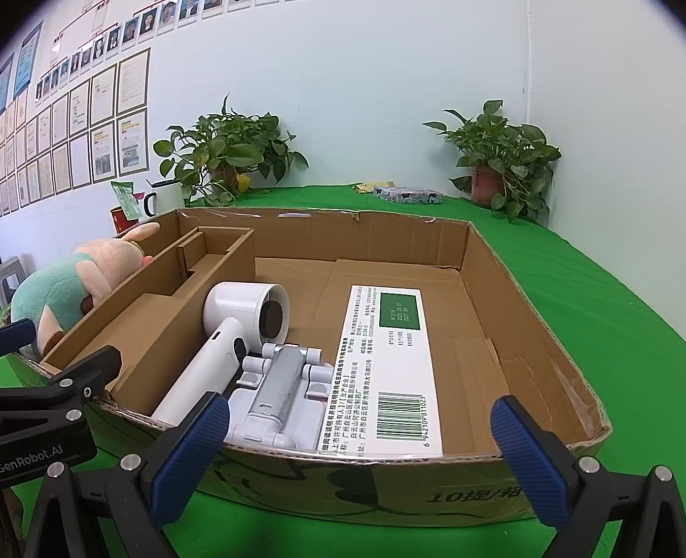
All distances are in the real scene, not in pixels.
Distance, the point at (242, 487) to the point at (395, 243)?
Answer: I get 35.5 cm.
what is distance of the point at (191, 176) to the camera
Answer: Maybe 81.9 cm.
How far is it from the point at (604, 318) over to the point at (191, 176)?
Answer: ~102.7 cm
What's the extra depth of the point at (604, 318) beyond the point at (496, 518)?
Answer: Looks like 21.4 cm.
